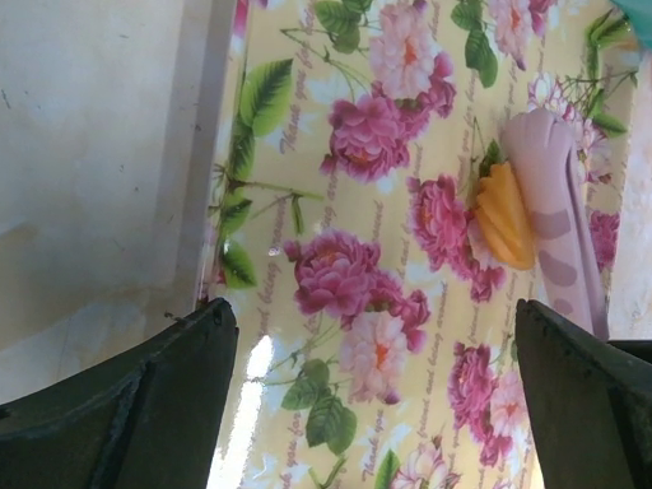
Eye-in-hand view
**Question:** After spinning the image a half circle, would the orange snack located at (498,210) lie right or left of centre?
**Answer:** Left

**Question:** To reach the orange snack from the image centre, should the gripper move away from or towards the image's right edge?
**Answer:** Towards

